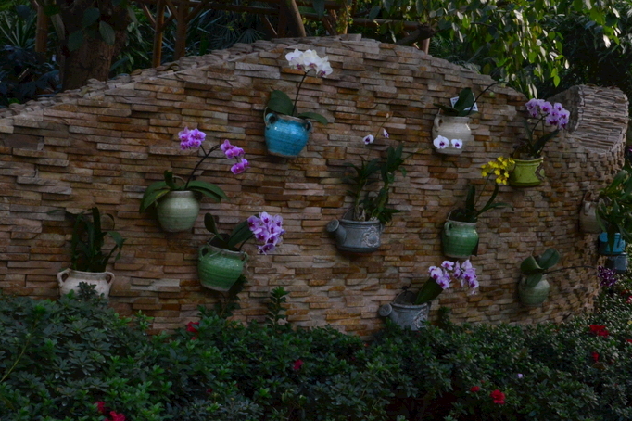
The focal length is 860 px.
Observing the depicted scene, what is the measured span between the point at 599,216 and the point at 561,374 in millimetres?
2102

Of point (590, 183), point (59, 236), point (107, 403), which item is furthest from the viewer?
point (590, 183)

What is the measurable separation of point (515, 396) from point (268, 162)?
2259 mm

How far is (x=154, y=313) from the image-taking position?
553 centimetres

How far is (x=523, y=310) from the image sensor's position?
7248 millimetres

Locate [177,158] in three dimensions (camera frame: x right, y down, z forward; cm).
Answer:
(-88, -33, 550)

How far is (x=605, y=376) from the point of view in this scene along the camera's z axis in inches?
234

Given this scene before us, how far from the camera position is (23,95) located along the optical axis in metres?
8.30

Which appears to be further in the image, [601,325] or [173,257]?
[601,325]

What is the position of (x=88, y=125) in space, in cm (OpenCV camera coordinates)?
(-135, -50, 519)

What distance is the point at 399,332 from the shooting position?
6.05 meters

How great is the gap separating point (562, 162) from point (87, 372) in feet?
15.3

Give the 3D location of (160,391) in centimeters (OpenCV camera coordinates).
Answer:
(-78, 92, 437)

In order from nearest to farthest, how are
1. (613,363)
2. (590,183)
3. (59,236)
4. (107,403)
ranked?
1. (107,403)
2. (59,236)
3. (613,363)
4. (590,183)

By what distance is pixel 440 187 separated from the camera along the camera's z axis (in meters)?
6.63

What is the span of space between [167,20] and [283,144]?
4.93 m

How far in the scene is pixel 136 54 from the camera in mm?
10755

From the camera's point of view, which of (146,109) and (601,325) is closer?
(146,109)

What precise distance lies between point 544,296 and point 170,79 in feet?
12.0

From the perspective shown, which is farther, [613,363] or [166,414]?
[613,363]

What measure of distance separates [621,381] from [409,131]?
2374 millimetres

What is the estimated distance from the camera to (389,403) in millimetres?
5301

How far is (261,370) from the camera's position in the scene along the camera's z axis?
16.6ft
